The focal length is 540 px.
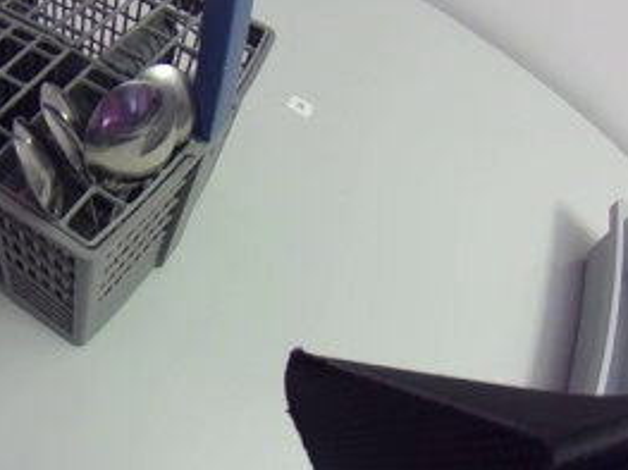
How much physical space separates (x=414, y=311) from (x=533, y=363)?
114mm

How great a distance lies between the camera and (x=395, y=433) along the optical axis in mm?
75

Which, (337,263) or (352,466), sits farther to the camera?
(337,263)

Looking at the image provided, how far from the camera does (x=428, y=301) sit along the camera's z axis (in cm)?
36.0

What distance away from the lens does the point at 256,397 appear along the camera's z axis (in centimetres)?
28.2

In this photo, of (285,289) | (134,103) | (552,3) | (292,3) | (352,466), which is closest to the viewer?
(352,466)

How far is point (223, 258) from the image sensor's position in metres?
0.31

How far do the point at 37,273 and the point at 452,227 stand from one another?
0.30 m

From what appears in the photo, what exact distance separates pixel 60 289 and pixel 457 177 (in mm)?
326

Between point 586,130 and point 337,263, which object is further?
point 586,130

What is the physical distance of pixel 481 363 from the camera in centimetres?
35.5

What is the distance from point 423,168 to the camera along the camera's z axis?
0.42m

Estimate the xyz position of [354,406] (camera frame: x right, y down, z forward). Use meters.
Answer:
(0.008, 0.027, 0.085)

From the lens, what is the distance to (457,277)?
0.38m

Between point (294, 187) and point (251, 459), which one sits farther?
point (294, 187)

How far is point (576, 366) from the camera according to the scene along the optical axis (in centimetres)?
38.2

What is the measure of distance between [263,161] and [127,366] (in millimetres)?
165

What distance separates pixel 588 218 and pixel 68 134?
1.614 ft

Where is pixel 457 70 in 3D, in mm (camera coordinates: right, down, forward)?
(151, -157, 514)

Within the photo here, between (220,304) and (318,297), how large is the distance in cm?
6.2

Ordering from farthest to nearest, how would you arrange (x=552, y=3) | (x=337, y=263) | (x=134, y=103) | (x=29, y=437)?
(x=552, y=3) > (x=337, y=263) > (x=29, y=437) > (x=134, y=103)

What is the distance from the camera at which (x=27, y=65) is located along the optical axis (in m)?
0.19

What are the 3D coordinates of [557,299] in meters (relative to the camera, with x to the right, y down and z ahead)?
(0.208, 0.051, 0.419)
